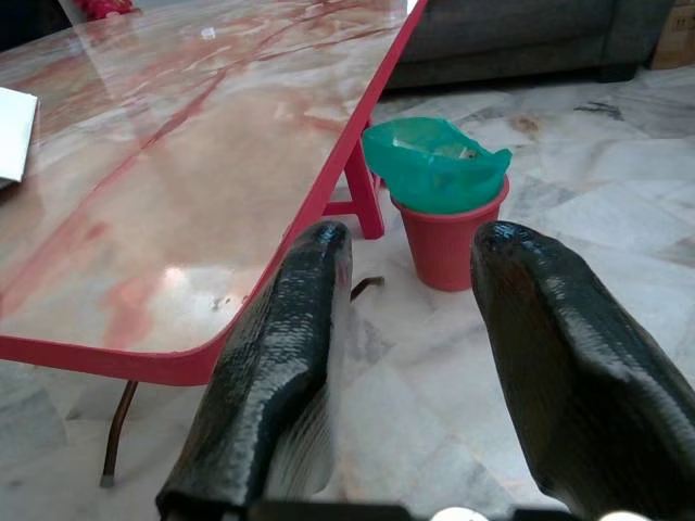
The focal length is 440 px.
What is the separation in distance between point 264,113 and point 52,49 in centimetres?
69.8

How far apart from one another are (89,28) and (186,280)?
98.4 centimetres

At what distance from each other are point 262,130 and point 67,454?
3.313ft

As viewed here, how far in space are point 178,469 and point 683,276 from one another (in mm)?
1226

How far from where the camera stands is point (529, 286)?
0.228 feet

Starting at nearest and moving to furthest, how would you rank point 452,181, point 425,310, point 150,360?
point 150,360, point 452,181, point 425,310

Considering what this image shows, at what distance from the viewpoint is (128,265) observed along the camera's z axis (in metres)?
0.20

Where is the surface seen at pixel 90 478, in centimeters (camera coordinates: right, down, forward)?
(-51.3, 45.5, 90.3)

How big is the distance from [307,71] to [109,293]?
257 mm

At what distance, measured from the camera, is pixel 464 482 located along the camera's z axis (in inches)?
30.16

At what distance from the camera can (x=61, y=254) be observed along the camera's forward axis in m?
0.22

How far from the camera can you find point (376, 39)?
0.40 m

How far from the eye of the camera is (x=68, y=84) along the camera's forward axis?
516mm

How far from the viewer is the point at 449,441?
825mm

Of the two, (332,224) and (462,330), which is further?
(462,330)

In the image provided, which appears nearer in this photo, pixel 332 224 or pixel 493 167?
pixel 332 224

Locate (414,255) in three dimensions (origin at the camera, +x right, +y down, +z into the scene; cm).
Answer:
(17.8, 0.1, 110.2)

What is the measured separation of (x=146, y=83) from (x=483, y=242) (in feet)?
1.49

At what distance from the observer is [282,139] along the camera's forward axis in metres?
0.27

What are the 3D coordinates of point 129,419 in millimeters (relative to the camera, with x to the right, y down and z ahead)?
(-484, 375, 1006)

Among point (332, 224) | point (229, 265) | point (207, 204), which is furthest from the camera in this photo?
point (207, 204)

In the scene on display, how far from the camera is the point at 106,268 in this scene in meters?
0.20

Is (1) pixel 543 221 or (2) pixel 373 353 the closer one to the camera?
(2) pixel 373 353
